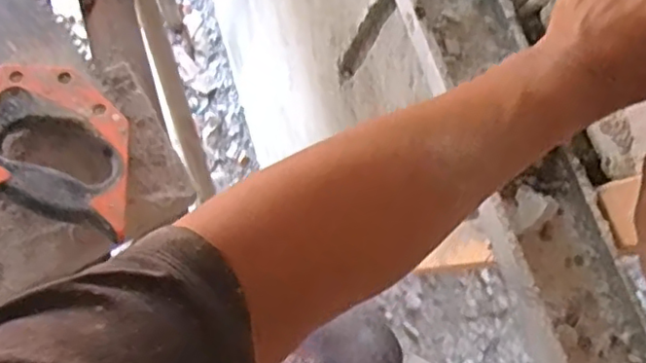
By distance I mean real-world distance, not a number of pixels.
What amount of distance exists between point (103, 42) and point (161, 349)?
1.462ft

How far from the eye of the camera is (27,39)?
49.8 centimetres

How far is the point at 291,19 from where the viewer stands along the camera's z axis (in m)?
1.23

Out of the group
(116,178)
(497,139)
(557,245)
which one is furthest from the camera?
(557,245)

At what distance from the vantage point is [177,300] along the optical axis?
0.24m

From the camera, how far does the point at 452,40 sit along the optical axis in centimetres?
52.9

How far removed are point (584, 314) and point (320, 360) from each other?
0.20 m

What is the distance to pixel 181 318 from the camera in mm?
236

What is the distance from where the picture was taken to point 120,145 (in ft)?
1.54

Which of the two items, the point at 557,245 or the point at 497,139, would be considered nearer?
the point at 497,139

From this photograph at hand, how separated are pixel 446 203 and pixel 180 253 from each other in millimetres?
128

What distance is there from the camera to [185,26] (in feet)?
7.58

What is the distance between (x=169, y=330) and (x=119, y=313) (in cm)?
1.9

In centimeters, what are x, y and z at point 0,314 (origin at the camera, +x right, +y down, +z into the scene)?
(-12.0, 5.0, 22.5)

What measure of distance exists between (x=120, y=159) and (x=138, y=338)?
26.9 centimetres

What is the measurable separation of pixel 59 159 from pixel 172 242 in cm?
30.5

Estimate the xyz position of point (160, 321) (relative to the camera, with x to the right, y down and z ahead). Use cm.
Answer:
(-6.0, 5.1, 23.0)

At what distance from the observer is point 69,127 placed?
49.2cm

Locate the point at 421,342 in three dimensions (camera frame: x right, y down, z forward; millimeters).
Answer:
(325, 551, 2355)

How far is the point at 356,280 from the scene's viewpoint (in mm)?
300

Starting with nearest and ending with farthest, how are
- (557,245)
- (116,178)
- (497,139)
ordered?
(497,139), (116,178), (557,245)

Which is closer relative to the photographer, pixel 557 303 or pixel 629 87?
pixel 629 87
